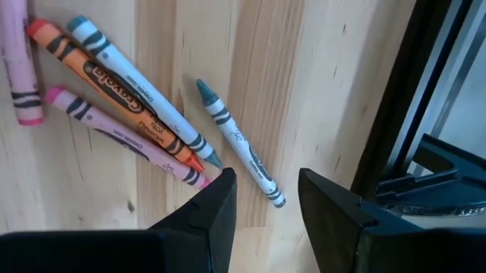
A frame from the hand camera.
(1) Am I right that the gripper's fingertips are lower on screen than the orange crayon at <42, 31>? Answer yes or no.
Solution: Yes.
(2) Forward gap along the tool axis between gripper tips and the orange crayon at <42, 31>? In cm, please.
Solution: 0.6 cm along the approach axis.
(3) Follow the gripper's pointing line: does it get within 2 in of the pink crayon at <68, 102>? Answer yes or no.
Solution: No
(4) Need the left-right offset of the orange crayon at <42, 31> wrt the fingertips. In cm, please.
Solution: It comes to 8.9 cm left.
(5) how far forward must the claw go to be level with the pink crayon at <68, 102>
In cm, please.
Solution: Roughly 0.8 cm ahead of the tips.
